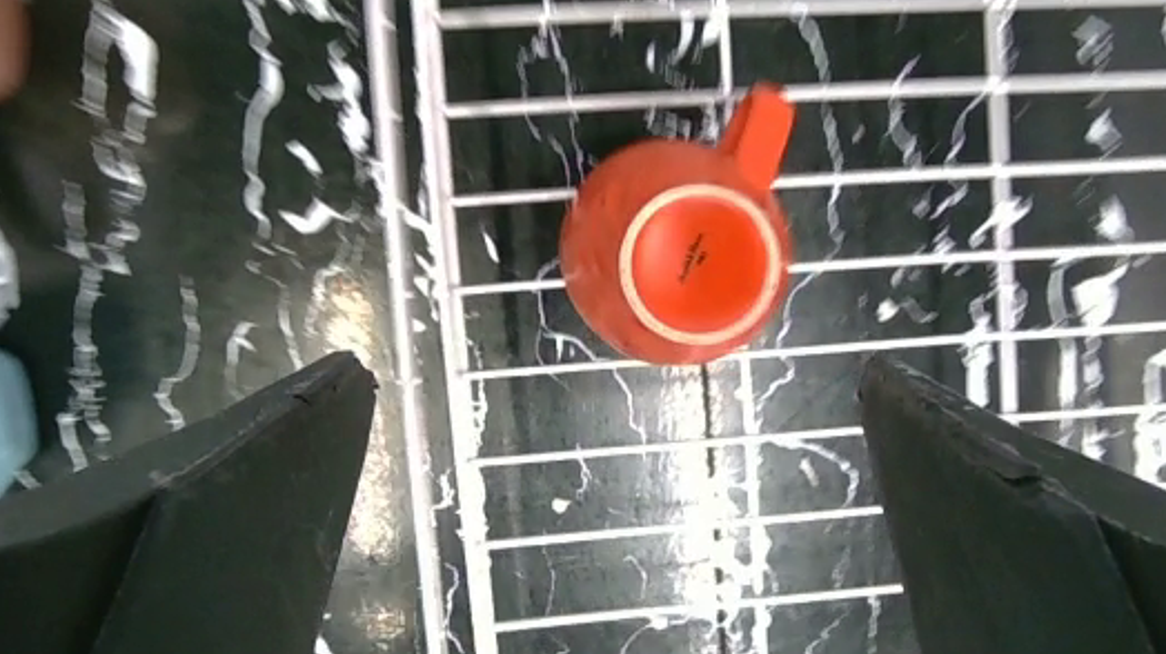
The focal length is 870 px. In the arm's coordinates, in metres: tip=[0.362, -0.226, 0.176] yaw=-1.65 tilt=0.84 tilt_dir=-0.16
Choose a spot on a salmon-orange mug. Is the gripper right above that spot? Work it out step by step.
Salmon-orange mug: at (675, 243)
Where the gripper would land: (597, 335)
Offset right in the image ≈ 0.017 m
Offset up in the image ≈ 0.023 m
Image right, in the arm's axes = (cos(yaw), sin(yaw)) = (cos(-1.65), sin(-1.65)) = (-0.079, -0.997)
Image up, in the arm's axes = (-sin(yaw), cos(yaw)) = (0.997, -0.079)
Move = offset right × image right + offset up × image up = 0.017 × (-0.079, -0.997) + 0.023 × (0.997, -0.079) = (0.022, -0.019) m
New position = tip + move = (0.362, -0.226) + (0.022, -0.019) = (0.384, -0.245) m
Length of the move = √(0.022² + (-0.019)²) = 0.029 m
Lined up (within 0.02 m)? 0.029 ≥ 0.02, so no
